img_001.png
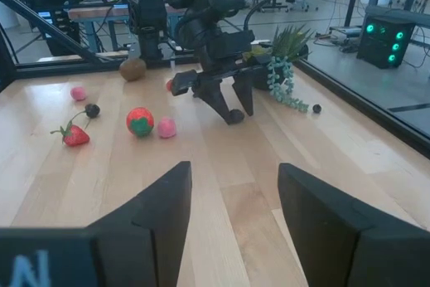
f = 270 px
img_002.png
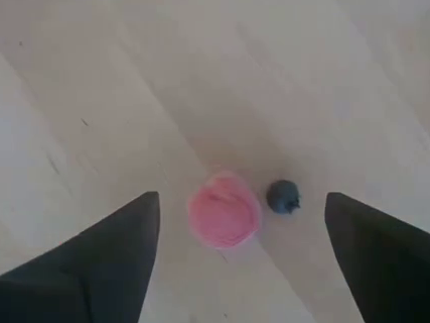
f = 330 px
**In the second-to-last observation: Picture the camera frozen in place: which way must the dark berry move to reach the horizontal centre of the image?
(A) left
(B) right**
B

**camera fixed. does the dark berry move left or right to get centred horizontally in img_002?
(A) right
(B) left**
B

